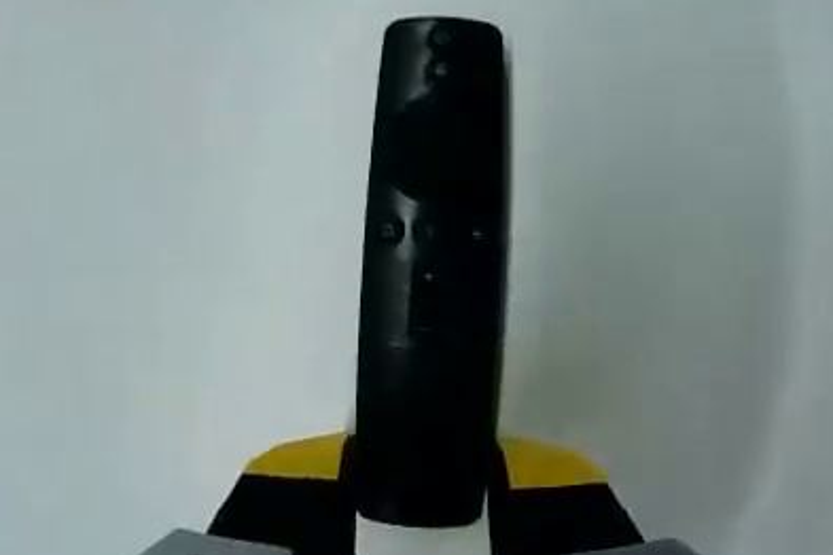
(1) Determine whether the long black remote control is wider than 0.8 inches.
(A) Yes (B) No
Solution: (A) Yes
